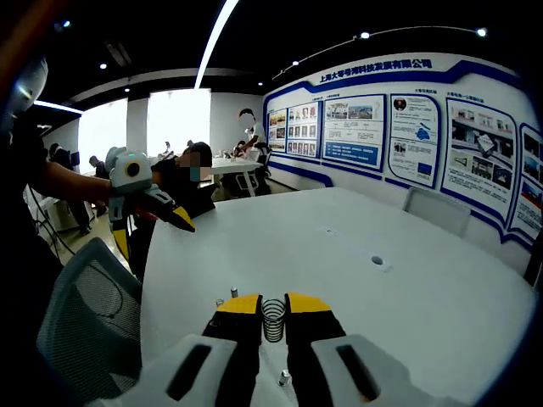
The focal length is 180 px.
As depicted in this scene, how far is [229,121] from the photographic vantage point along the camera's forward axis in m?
4.250

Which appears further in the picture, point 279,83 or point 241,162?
point 279,83

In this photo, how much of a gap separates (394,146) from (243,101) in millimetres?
4078

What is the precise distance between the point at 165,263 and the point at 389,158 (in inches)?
93.65

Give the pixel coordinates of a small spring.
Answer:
(272, 320)

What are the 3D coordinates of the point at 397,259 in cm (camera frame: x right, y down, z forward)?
(37.1, 15.2, 43.4)

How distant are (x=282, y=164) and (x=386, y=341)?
407.0 centimetres

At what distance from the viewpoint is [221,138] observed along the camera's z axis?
14.093 feet

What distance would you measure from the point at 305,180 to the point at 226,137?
8.066 ft

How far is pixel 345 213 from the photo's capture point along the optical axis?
2.541 feet

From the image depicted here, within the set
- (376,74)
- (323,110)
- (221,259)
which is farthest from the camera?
(323,110)

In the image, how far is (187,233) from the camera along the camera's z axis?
565 mm

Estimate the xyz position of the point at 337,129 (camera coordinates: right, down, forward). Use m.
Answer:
(0.984, -1.265, 2.500)

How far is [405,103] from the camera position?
1398 millimetres

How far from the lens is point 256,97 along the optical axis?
435.3 cm

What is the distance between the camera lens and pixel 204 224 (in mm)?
637

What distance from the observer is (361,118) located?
6.757ft

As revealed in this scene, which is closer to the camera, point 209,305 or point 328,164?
point 209,305
